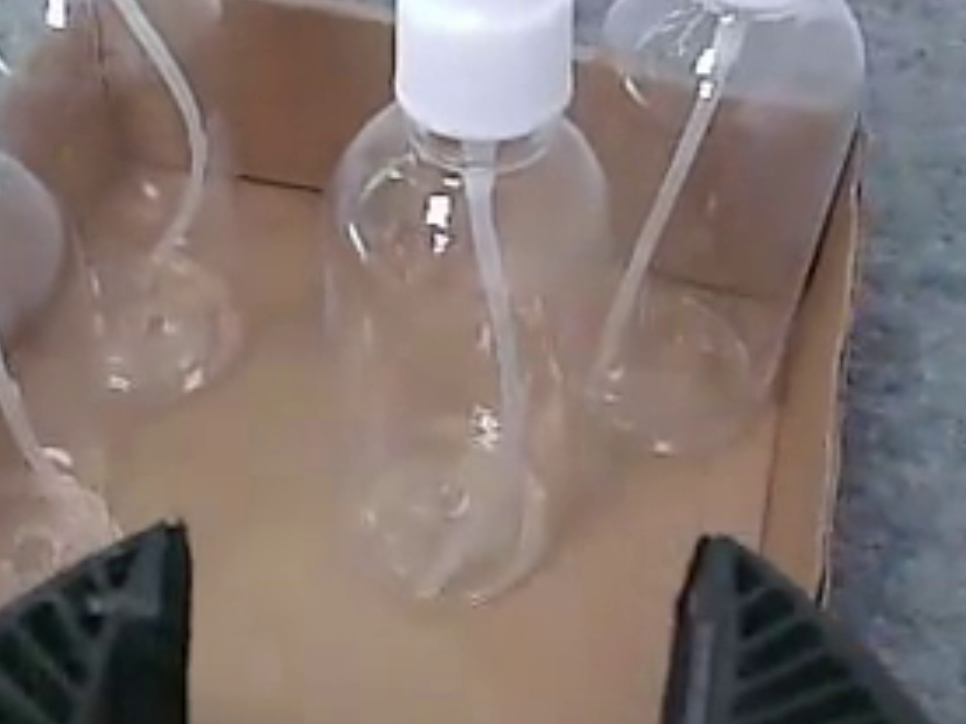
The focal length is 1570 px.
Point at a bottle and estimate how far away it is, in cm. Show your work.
Position in the image: (463, 197)
Edge pixels: (330, 197), (603, 197)
Size in pixels = 603 - 330 = 273 px
Real size ~ 4.0 cm
Depth = focal length * real size / size in pixels = 1570 * 4.0 / 273 = 23.0 cm
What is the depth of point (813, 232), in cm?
29.5
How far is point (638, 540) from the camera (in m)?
0.286
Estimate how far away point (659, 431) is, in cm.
29.9
